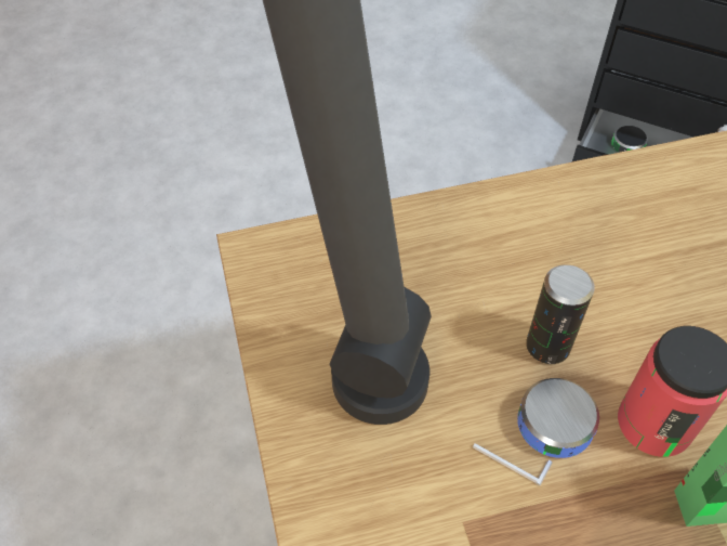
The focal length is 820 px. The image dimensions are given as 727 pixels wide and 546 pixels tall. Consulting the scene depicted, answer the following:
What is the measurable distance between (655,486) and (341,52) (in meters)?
0.60

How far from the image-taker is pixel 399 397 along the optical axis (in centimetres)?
92.2

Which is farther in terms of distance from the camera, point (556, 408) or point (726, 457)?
point (556, 408)

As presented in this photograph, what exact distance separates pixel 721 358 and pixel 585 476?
7.64 inches

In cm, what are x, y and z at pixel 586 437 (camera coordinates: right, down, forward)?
(24.0, 17.6, 89.4)

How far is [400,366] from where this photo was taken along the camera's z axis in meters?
0.85

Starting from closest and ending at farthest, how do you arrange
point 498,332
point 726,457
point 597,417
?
point 726,457, point 597,417, point 498,332

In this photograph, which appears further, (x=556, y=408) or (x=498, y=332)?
(x=498, y=332)

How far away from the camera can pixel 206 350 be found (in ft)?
6.03

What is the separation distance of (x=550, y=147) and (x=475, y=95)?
0.897 feet

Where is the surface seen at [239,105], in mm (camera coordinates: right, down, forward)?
(-350, -472, 2310)

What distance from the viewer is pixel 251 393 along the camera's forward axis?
3.159 feet

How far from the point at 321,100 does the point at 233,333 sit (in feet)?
4.34

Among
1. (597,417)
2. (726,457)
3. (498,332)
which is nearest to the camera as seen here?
(726,457)

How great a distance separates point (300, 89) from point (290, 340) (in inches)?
18.39

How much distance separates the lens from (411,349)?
2.834ft

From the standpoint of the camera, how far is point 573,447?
892mm

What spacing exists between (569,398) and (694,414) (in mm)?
135

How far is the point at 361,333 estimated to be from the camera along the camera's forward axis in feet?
2.73

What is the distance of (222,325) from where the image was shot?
1.88 meters

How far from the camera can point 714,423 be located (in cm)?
94.2

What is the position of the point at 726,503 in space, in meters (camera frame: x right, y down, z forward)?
(0.356, 0.226, 0.822)
